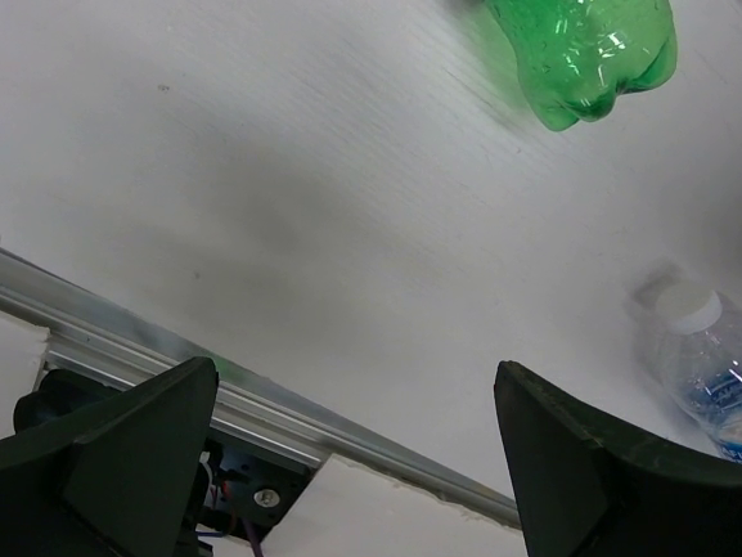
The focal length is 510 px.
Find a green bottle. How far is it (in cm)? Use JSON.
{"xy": [584, 52], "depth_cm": 20.0}
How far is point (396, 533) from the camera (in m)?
0.423
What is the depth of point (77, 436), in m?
0.087
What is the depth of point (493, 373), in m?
0.351
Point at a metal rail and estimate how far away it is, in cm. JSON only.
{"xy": [102, 341], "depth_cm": 34.6}
